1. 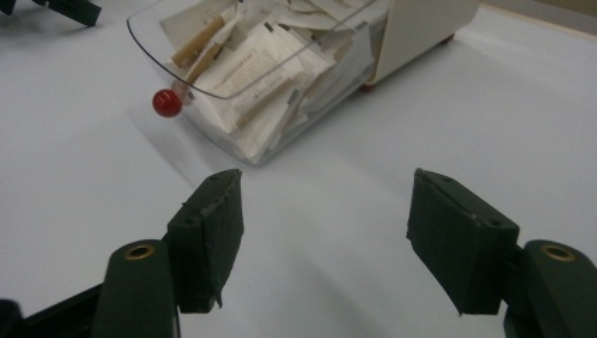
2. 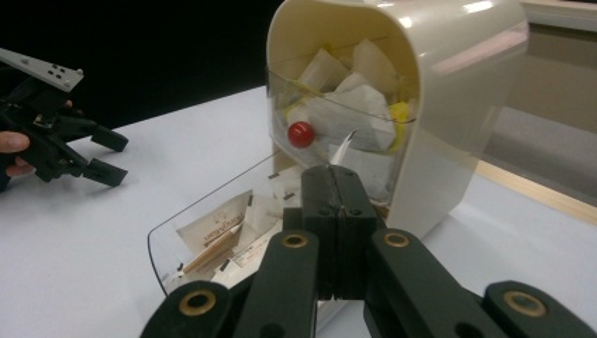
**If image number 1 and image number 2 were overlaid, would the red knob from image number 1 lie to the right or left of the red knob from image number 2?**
left

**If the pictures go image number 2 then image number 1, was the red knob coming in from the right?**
yes

